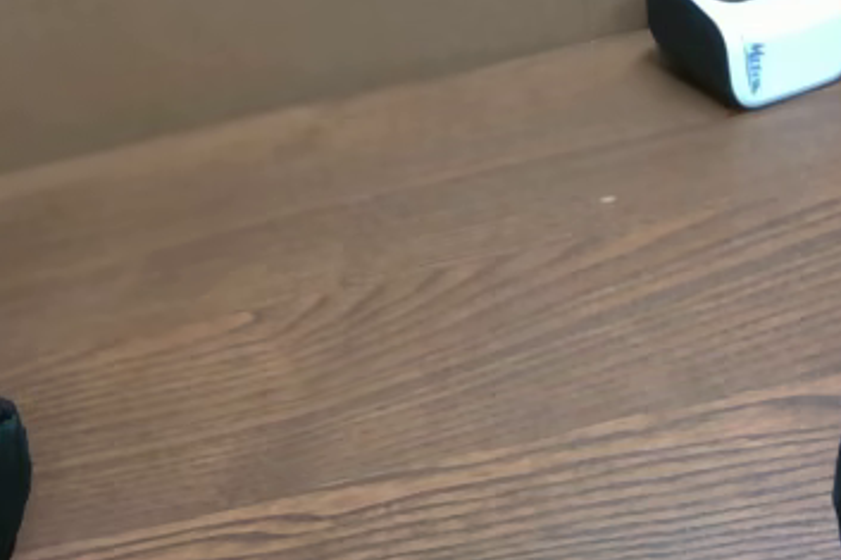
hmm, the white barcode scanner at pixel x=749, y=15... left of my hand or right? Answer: It's right for the white barcode scanner at pixel x=749, y=15.
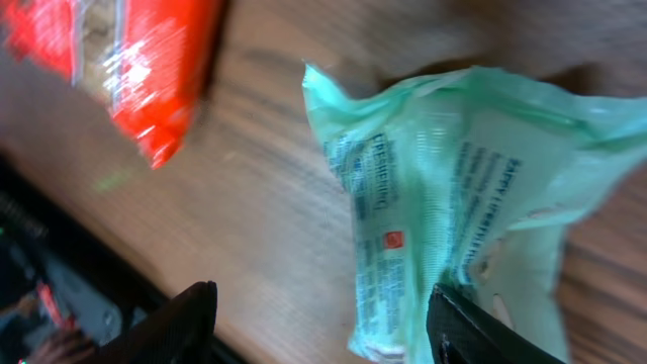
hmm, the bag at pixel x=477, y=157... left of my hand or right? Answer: It's right for the bag at pixel x=477, y=157.
